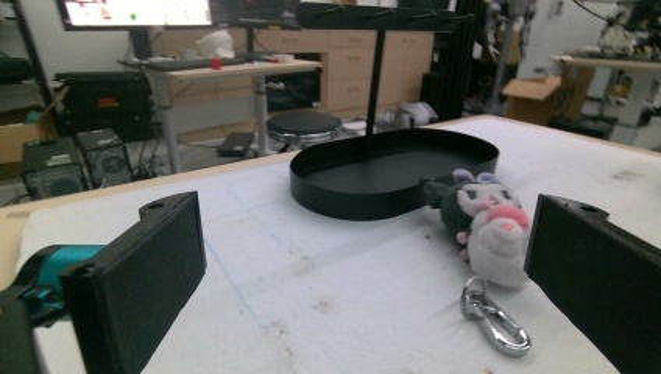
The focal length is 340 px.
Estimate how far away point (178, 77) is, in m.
1.252
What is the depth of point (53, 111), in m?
2.126
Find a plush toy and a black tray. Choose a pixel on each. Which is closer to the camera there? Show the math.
Plush toy: at (485, 220), depth ≈ 24.7 cm
Black tray: at (356, 175), depth ≈ 42.7 cm
Comparison: 24.7 < 42.7
Closer to the camera: plush toy
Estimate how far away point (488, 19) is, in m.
3.146
